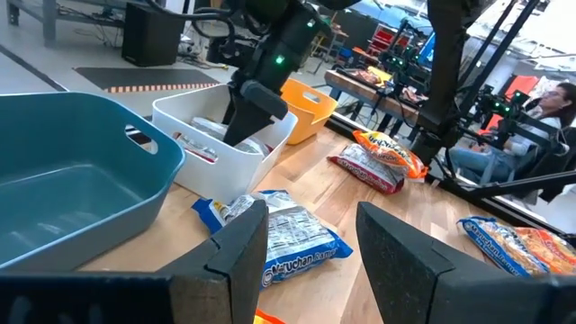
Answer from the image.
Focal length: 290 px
Is 10 inches more than the distance from the fingertips to the blue-yellow packet seen at (288, 238)? Yes or no?
Answer: yes
